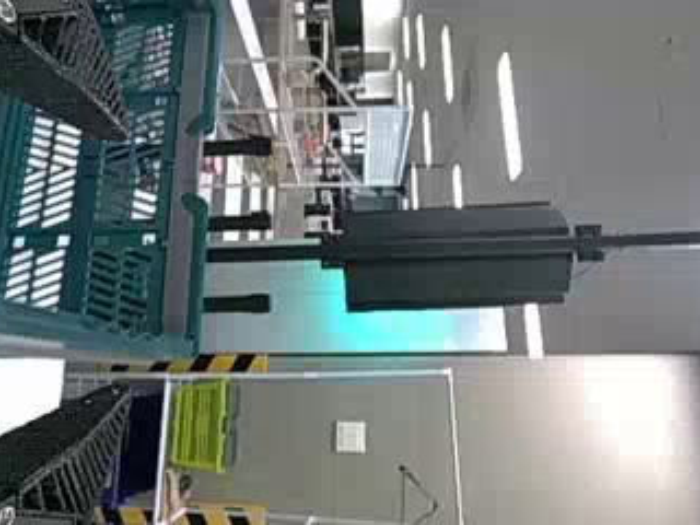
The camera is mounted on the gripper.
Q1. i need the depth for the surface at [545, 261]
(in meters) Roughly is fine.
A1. Looking through the camera, the surface at [545, 261] is about 1.50 meters away.

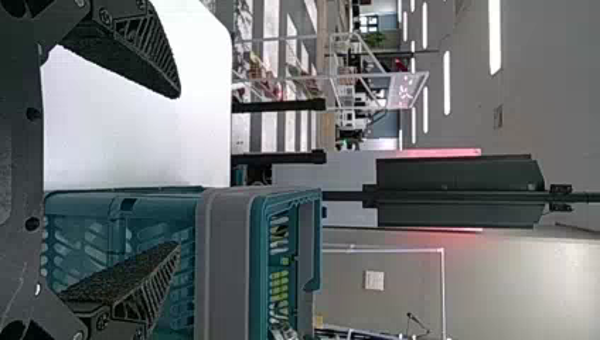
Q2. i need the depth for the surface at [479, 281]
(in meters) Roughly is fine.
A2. Looking through the camera, the surface at [479, 281] is about 1.98 meters away.

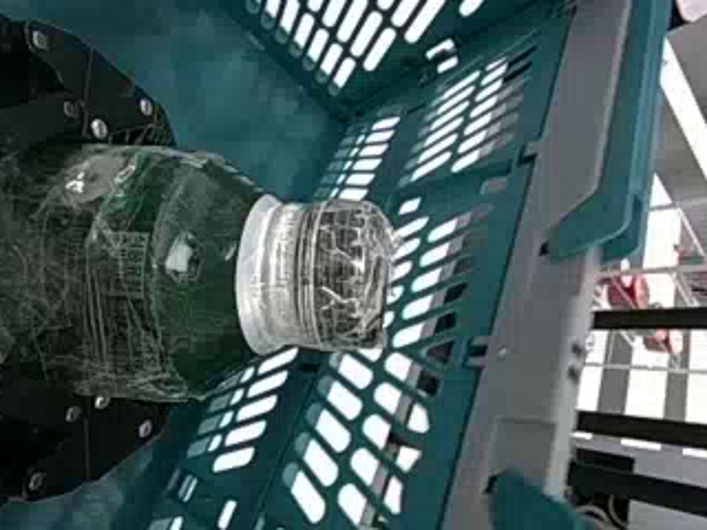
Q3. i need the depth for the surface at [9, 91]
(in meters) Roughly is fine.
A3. Looking through the camera, the surface at [9, 91] is about 0.14 meters away.

